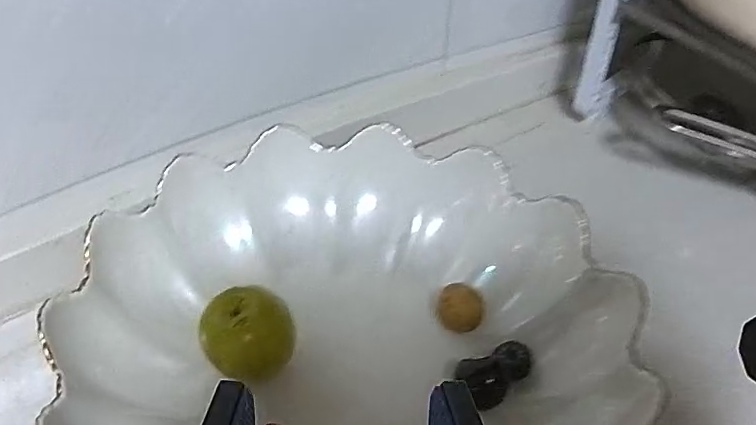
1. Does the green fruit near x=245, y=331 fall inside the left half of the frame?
yes
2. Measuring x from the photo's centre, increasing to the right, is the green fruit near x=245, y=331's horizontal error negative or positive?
negative
